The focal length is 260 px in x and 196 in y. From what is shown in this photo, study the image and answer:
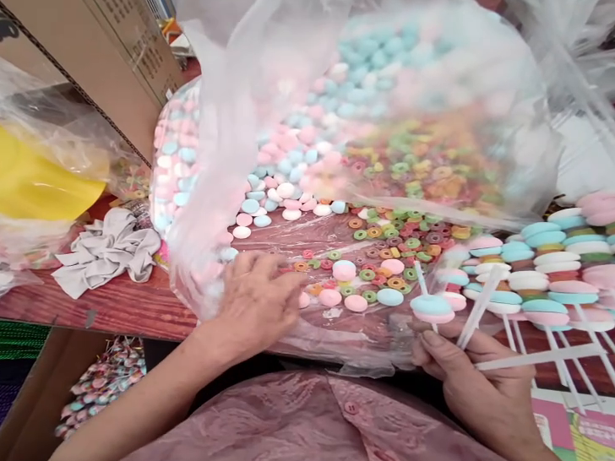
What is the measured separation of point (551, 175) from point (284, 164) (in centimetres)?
27.4

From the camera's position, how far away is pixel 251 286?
23.4 centimetres

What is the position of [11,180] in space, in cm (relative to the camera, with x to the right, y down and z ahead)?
(-38.6, -9.0, 28.2)

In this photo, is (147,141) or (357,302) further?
(147,141)

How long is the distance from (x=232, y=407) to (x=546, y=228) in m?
0.37

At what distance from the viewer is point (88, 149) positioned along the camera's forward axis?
0.33m

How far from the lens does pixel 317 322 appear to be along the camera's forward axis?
1.006 feet

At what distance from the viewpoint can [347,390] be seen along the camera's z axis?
0.851 feet

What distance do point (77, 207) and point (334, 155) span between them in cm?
39.0

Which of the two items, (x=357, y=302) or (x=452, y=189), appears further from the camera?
(x=452, y=189)

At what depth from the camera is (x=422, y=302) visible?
242mm

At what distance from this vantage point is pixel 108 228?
0.35 m

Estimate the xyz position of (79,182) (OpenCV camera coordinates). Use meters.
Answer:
(-0.328, -0.094, 0.332)

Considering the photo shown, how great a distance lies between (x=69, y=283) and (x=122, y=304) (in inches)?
3.99

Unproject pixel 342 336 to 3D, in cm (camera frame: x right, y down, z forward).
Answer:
(3.5, 14.9, 28.2)

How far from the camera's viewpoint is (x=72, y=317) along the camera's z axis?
12.10 inches

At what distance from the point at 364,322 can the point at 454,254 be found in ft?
0.47

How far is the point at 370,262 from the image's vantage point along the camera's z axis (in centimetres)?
35.6

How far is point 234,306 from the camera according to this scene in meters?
0.23

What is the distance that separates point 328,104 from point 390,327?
1.316 feet
